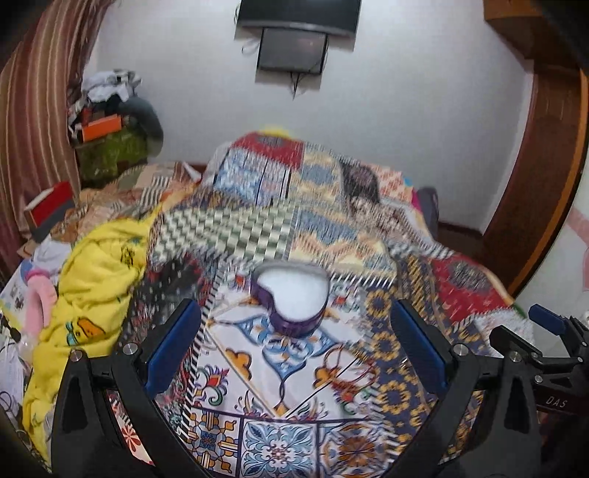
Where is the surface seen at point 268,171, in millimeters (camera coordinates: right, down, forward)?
(-83, -205, 679)

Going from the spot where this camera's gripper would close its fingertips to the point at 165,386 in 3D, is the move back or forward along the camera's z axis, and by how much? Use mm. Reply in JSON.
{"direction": "back", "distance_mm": 68}

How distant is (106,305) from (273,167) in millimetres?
596

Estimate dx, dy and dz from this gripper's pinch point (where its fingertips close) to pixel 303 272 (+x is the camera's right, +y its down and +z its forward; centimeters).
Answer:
(1.1, 1.1, 16.4)

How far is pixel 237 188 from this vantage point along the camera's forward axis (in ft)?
1.874

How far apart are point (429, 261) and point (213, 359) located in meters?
0.379

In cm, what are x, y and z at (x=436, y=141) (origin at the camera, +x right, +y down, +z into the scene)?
(104.9, -71.7, 133.7)

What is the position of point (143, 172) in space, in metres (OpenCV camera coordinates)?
(-0.737, -0.314, 0.883)

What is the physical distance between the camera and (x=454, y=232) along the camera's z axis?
1.783 m

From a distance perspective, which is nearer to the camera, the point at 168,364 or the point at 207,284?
the point at 168,364

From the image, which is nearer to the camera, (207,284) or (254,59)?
(207,284)

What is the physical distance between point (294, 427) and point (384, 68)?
5.497ft

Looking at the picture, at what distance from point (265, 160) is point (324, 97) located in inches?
35.20

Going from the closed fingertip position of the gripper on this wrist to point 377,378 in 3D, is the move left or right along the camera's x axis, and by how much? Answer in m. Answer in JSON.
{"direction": "right", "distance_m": 0.093}

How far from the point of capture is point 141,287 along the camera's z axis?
0.948 feet

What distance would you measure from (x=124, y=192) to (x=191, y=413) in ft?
3.186

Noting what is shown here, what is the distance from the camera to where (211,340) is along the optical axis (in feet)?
0.716

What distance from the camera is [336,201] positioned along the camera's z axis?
0.669 meters

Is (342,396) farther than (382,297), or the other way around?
(382,297)

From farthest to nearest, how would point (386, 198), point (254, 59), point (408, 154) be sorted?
point (408, 154), point (254, 59), point (386, 198)

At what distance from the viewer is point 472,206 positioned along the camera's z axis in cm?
162.3

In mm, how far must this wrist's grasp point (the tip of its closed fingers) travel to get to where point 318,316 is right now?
128

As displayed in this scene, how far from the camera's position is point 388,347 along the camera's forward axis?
0.242 m

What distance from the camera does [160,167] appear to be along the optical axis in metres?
0.905

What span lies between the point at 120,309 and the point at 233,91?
142.8 centimetres

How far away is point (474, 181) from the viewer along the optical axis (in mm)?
1477

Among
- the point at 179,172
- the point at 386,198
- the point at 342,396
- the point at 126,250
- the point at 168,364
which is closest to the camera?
the point at 168,364
